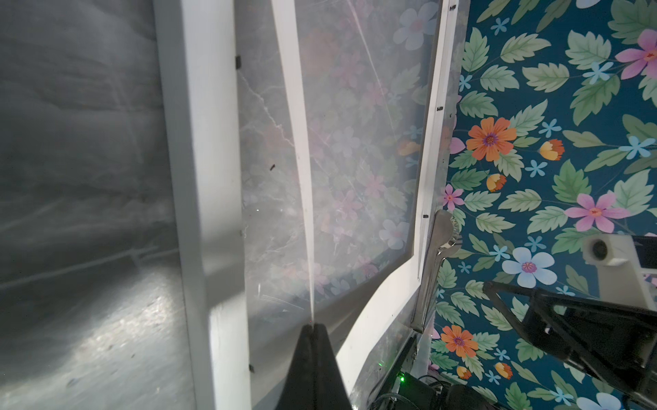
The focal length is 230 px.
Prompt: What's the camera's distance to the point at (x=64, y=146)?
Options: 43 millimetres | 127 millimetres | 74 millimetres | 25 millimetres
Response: 74 millimetres

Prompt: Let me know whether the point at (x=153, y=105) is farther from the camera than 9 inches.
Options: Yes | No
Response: No

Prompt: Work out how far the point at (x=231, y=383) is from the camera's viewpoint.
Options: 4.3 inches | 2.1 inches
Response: 4.3 inches

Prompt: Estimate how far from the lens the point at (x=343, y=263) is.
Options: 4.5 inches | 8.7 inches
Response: 8.7 inches

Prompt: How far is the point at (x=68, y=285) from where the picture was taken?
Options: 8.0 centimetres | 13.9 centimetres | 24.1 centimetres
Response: 8.0 centimetres

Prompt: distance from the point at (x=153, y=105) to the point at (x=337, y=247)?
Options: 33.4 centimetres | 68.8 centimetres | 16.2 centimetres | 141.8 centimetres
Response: 16.2 centimetres

